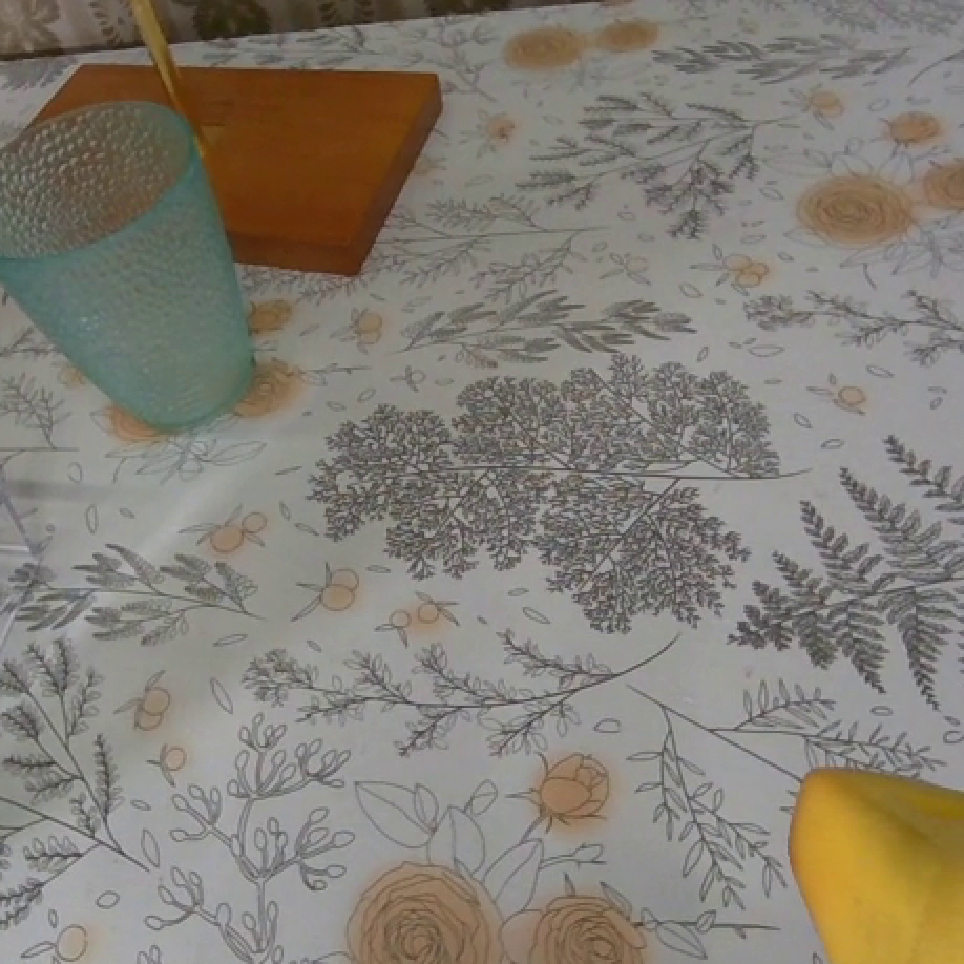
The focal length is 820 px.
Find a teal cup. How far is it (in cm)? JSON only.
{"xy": [139, 263], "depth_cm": 24.1}
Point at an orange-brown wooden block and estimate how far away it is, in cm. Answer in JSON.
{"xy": [286, 150], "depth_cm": 37.6}
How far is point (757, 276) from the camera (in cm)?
30.8
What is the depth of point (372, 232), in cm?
35.2
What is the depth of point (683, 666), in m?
0.236
